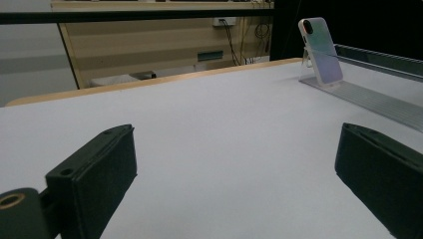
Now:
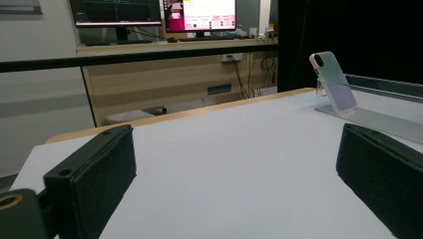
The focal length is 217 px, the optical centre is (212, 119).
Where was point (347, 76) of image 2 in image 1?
[337, 46]
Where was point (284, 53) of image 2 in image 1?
[280, 19]
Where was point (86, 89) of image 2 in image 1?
[65, 49]
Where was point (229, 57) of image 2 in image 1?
[222, 21]
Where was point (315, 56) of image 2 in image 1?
[305, 22]
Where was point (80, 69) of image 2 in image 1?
[57, 26]
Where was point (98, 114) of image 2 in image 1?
[80, 77]
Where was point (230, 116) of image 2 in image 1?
[209, 84]
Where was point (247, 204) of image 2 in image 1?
[206, 180]
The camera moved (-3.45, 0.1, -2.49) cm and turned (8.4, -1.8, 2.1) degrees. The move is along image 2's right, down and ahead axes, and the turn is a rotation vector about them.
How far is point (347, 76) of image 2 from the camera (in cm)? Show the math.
In image 1: (337, 46)
Lens distortion: small
Without the rotation = (337, 46) rotated by (-8.4, 1.8, -2.1) degrees = (339, 75)
Shift in x = 339 − 347 = -8 px, too small to triangulate
Estimated depth ≈ 50.3 cm
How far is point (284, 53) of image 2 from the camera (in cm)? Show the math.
In image 1: (280, 19)
Lens distortion: small
Without the rotation = (280, 19) rotated by (-8.4, 1.8, -2.1) degrees = (281, 52)
Shift in x = 281 − 284 = -3 px, too small to triangulate
Estimated depth ≈ 153.4 cm
